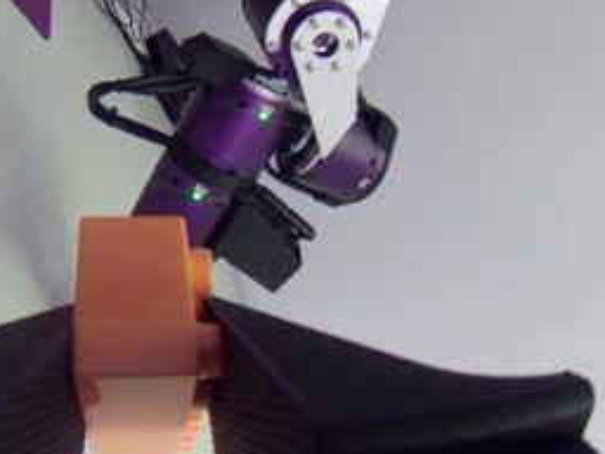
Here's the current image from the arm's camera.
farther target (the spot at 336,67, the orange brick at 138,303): spot at 336,67
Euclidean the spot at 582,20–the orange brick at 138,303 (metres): 1.114
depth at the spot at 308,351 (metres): 0.083
